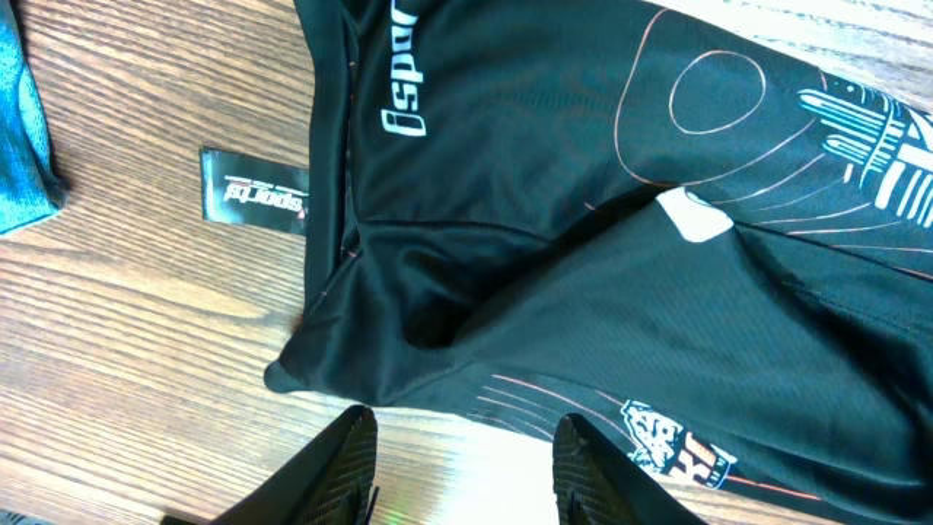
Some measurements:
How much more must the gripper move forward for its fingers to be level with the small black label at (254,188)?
11.2 centimeters
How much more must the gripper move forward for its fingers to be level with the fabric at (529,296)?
8.2 centimeters
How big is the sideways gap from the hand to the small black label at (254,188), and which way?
Left: 8.5 centimeters
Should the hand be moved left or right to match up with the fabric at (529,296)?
Right
